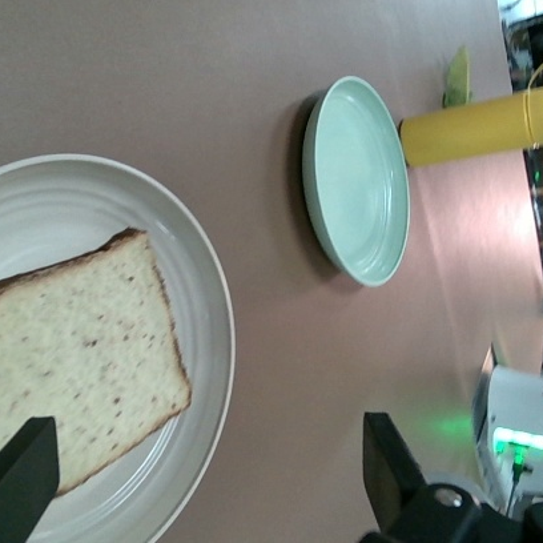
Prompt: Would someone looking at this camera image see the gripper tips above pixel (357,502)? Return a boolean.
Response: true

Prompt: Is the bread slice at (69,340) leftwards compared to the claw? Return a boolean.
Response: true

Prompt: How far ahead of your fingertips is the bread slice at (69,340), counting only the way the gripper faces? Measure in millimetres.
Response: 79 mm

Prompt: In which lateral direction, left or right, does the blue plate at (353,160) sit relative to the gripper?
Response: right

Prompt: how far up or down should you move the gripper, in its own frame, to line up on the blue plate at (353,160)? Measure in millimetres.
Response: up 100 mm

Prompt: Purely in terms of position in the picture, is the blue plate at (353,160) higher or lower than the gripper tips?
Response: higher

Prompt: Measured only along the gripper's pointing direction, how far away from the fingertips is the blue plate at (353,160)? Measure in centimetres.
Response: 36.9 cm

